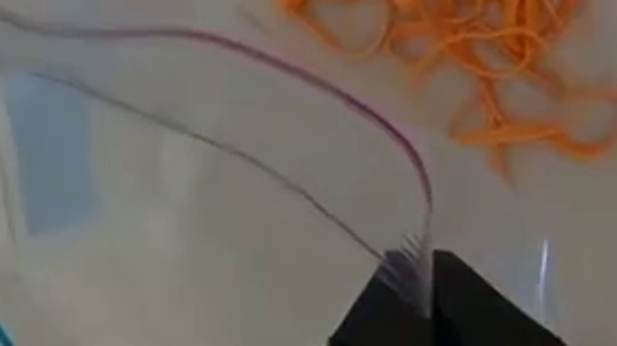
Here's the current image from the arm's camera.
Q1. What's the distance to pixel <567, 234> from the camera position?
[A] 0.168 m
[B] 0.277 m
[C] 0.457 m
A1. B

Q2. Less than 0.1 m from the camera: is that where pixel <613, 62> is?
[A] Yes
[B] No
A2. B

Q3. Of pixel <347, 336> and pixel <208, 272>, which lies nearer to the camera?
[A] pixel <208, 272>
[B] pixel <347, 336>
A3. B

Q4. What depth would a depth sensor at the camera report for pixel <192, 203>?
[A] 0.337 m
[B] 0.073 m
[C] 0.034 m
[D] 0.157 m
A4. A

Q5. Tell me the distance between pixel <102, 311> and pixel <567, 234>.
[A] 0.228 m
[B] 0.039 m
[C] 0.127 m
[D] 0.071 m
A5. A

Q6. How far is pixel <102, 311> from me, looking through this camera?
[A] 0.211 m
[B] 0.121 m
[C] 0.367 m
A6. C

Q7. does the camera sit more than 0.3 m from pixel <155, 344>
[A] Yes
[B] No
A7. A

